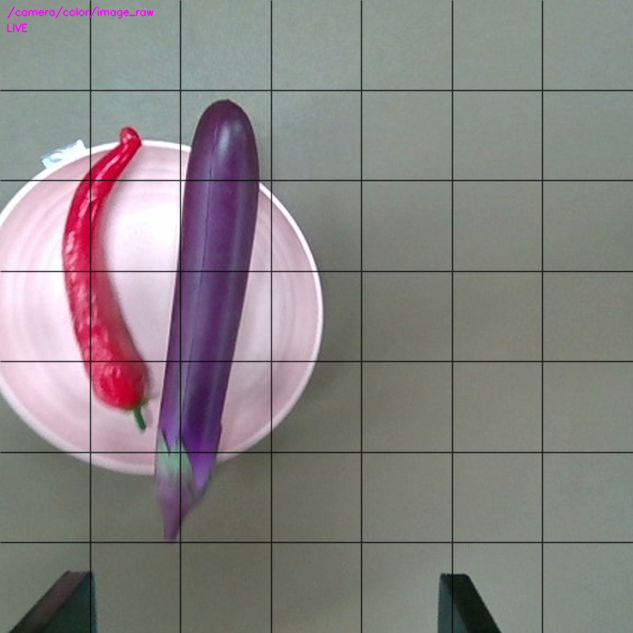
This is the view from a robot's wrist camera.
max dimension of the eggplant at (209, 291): 236 millimeters
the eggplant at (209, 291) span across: 37 millimeters
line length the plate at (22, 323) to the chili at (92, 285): 52 millimeters
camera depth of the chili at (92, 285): 324 millimeters
